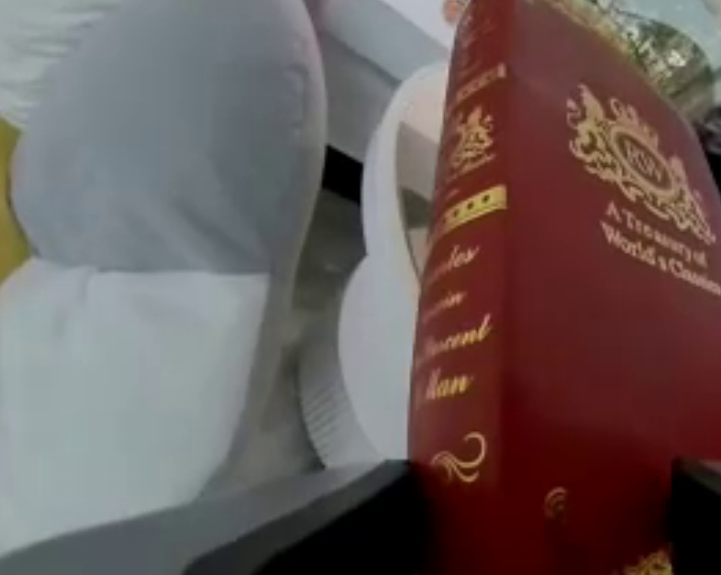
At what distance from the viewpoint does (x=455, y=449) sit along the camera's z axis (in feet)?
0.27

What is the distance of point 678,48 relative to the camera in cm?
76.6

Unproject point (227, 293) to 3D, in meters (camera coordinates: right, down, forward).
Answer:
(-0.093, 0.004, 0.310)

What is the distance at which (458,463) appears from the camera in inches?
3.21

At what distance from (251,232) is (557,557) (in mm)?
281

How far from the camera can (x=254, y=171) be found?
300mm

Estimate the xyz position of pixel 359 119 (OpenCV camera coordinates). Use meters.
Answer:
(-0.014, -0.285, 0.711)

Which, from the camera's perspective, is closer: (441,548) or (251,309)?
(441,548)

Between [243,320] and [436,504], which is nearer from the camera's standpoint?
[436,504]

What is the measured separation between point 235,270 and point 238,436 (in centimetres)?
11.1

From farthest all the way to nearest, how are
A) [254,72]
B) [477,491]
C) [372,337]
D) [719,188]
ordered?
1. [719,188]
2. [372,337]
3. [254,72]
4. [477,491]

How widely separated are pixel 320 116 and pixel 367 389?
0.871 feet

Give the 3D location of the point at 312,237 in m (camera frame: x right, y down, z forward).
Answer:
(-0.090, -0.090, 0.808)

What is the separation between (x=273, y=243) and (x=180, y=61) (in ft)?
0.48

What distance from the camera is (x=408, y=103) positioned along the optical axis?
30.1 centimetres

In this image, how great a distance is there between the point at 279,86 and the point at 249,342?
0.579ft

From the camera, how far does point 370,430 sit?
438 mm

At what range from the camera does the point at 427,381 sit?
9.5 centimetres

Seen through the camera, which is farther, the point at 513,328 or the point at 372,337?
the point at 372,337

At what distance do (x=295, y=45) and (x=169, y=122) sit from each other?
0.10 meters

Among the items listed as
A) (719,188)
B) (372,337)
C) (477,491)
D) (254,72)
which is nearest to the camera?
(477,491)

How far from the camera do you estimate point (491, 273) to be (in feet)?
0.30

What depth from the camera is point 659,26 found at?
0.75 metres
